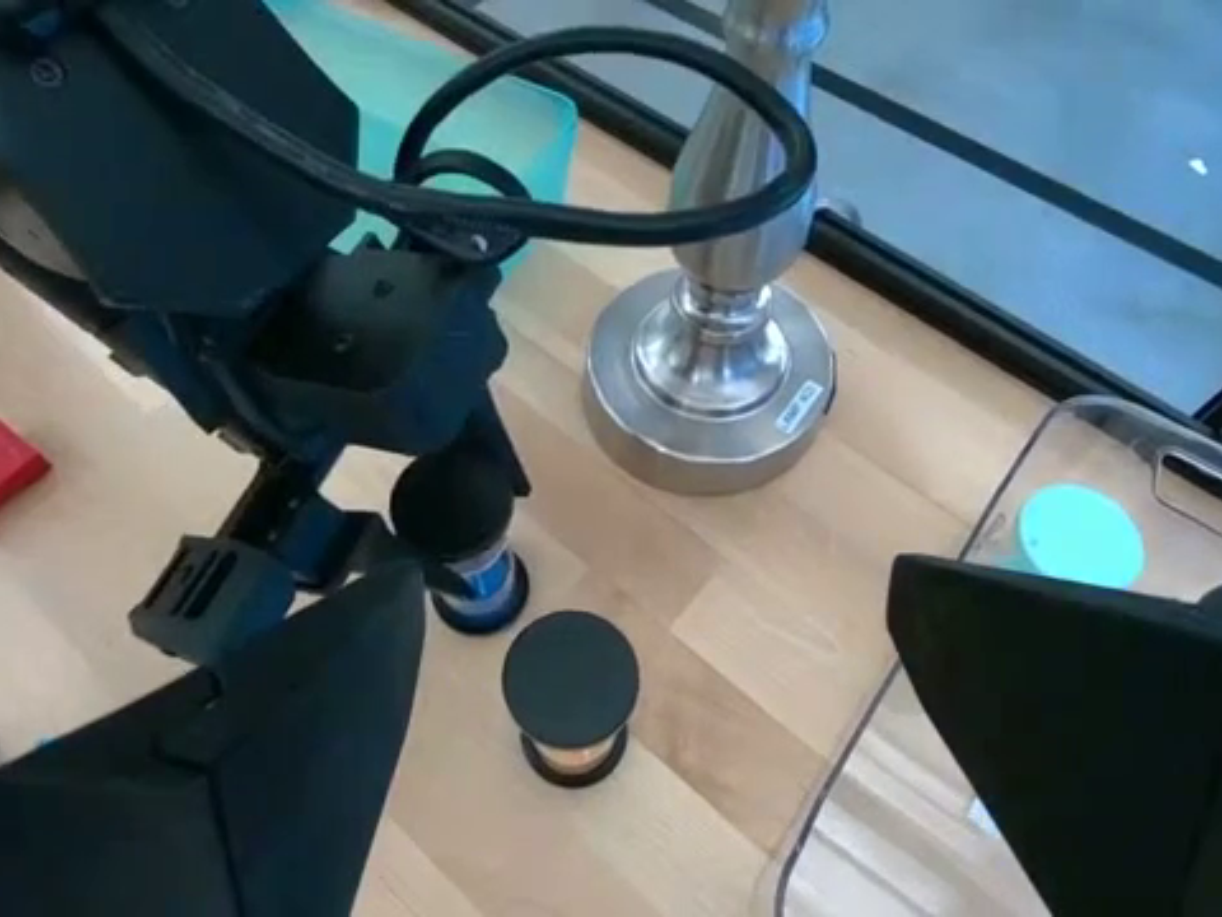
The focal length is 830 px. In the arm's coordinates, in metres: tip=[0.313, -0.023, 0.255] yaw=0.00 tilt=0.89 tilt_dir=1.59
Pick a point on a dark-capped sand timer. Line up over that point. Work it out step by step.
Dark-capped sand timer: pixel (462, 556)
Spot straight below the gripper: (632, 828)
Offset right in the image ≈ -0.062 m
Offset up in the image ≈ 0.082 m
Image right, in the arm's axes = (cos(yaw), sin(yaw)) = (cos(0.00), sin(0.00)) = (1.000, 0.000)
Image up, in the arm's axes = (-sin(yaw), cos(yaw)) = (0.000, 1.000)
Move = offset right · image right + offset up · image up = -0.062 · (1.000, 0.000) + 0.082 · (0.000, 1.000) = (-0.062, 0.082) m
Target = tip + move = (0.313, -0.023) + (-0.062, 0.082) = (0.251, 0.059) m
Length of the move = √((-0.062)² + 0.082²) = 0.103 m
Lined up to begin with (within 0.02 m)? 0.103 ≥ 0.02, so no
